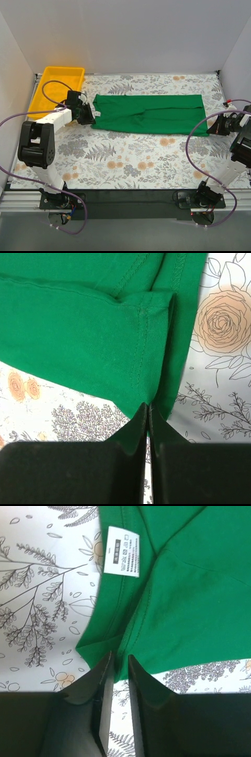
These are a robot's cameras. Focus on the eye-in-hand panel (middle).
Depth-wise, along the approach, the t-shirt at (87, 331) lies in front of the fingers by 0.070m.
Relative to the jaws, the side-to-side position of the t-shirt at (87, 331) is 0.055m left.
